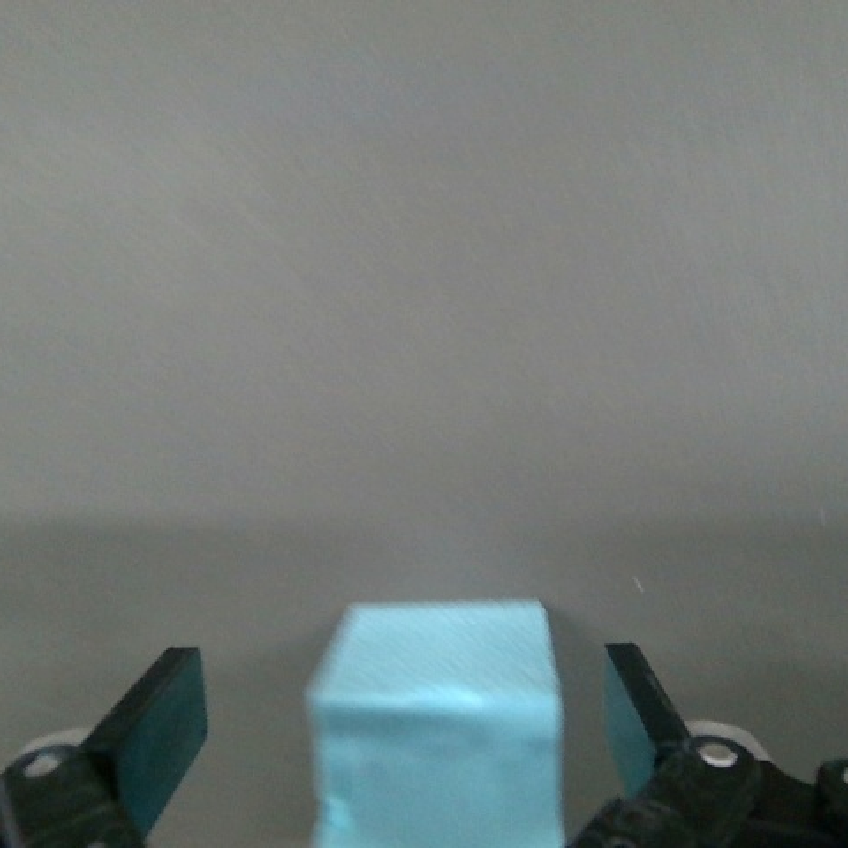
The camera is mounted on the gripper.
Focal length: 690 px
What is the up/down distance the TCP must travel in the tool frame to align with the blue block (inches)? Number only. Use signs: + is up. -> -0.2
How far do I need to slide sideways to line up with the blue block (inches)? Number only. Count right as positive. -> 0.3
